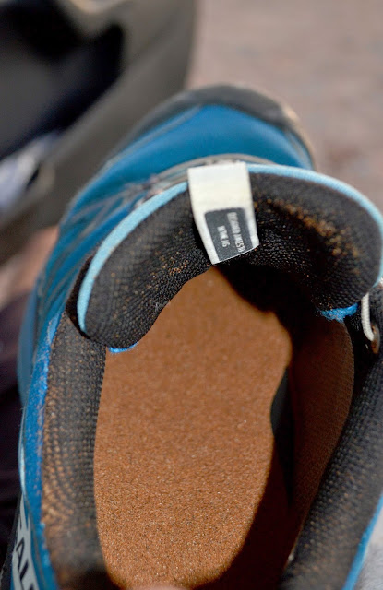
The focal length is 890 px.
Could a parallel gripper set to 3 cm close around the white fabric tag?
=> Yes.
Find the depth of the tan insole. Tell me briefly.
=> Somewhere near 30.8 cm.
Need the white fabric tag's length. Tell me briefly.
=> 2.9 cm.
